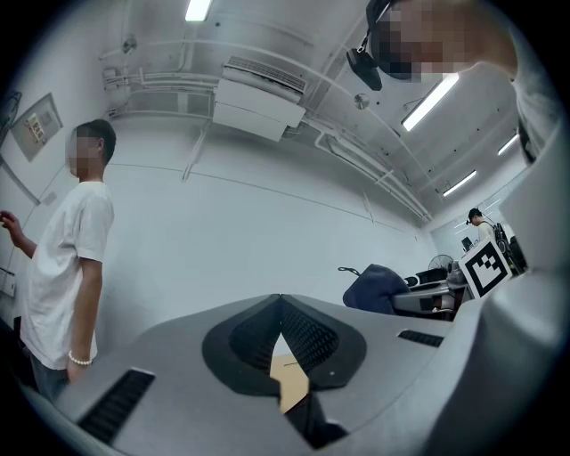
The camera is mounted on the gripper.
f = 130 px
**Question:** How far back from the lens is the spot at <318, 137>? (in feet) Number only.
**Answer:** 4.9

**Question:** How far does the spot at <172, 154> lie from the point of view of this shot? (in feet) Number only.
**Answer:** 3.6

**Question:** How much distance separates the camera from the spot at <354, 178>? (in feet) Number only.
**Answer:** 8.1

